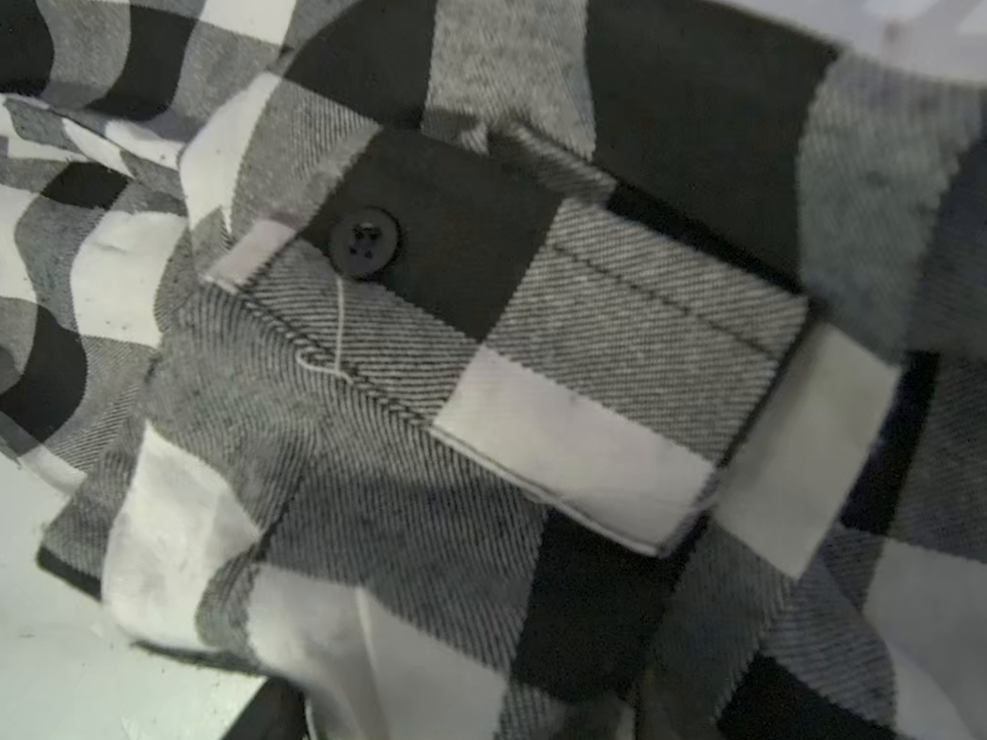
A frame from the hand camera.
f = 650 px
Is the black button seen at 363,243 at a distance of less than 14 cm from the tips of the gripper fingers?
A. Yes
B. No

A

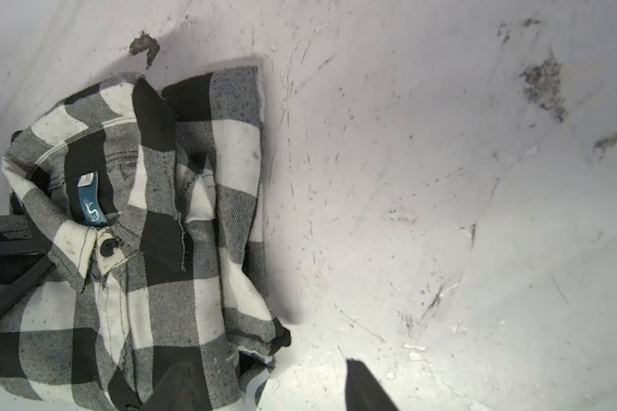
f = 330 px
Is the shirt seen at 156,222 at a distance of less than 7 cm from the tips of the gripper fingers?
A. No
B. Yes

A

